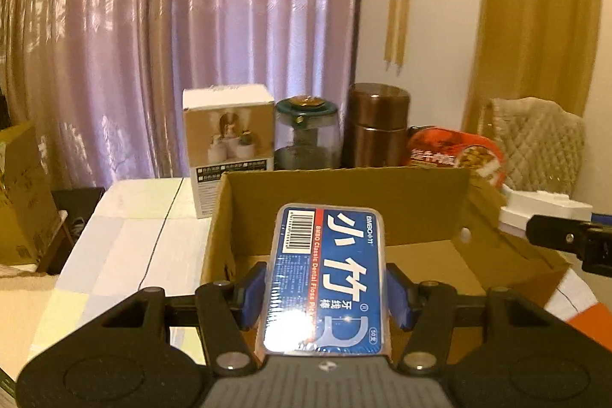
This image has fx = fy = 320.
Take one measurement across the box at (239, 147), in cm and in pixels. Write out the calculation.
Actual span ≈ 12.7 cm
Opposite edges: (187, 154), (273, 144)
Span in the image = √((273 − 187)² + (154 − 144)²) = 87 px
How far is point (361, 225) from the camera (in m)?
0.154
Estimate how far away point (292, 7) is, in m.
1.133
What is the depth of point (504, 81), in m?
0.619
